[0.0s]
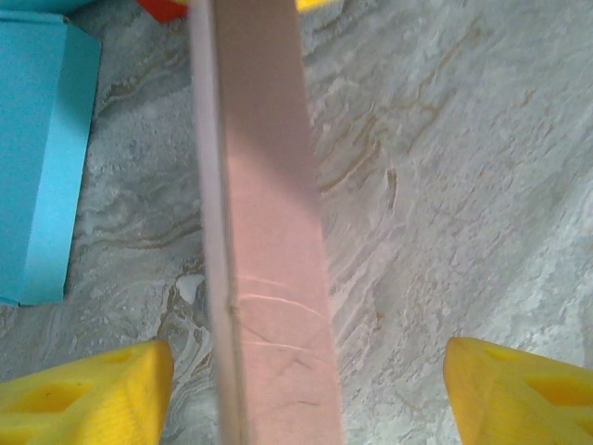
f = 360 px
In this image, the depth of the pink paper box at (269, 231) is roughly 9.4 centimeters.
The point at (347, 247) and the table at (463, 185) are 7.7 centimeters apart.
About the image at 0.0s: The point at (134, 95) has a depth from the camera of 26.3 centimeters.
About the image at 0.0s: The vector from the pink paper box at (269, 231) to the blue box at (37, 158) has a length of 23.0 centimeters.
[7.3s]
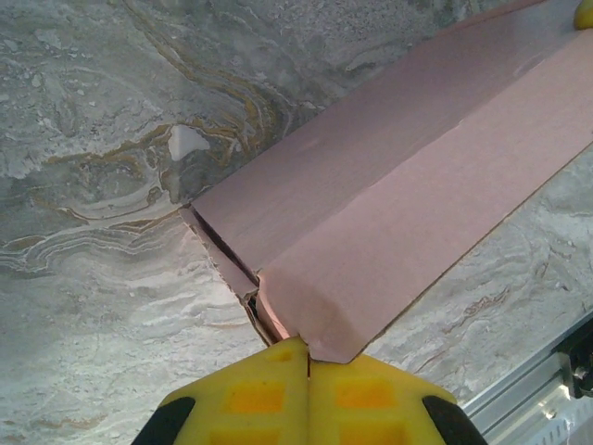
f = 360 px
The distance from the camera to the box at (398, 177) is 11.0 centimeters.
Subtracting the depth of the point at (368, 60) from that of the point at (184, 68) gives -3.9 centimeters.
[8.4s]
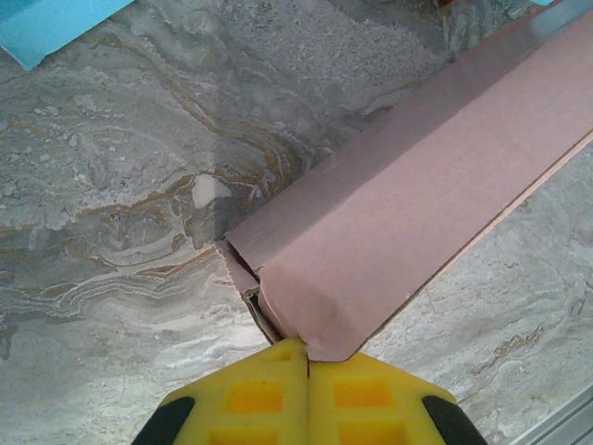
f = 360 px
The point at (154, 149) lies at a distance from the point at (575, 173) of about 32.2 centimeters.
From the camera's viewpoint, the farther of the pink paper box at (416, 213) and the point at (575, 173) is the point at (575, 173).
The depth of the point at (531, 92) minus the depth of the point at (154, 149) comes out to -8.9 centimeters.
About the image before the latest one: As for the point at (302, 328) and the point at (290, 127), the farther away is the point at (290, 127).
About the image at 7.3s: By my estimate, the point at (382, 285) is 9.2 centimeters from the camera.
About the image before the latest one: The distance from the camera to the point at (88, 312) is 19.5 centimeters.
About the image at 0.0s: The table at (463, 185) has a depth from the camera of 21.2 centimeters.
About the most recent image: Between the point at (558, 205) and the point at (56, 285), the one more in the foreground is the point at (56, 285).
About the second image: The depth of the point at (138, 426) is 21.5 centimeters.
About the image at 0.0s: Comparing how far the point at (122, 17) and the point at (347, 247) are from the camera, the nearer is the point at (347, 247).
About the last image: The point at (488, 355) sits 28.8 centimeters from the camera.
